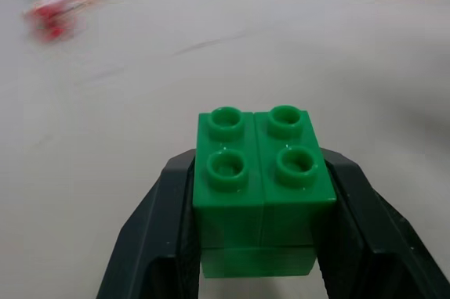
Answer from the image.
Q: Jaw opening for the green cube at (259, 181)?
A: 3.1 cm
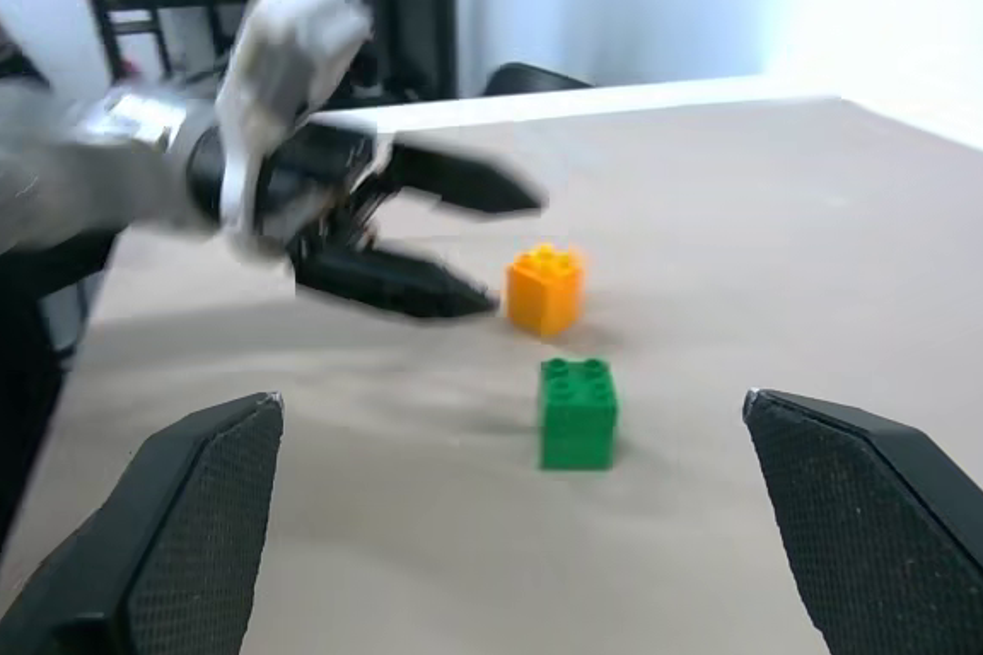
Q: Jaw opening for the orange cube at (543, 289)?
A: 4.4 cm
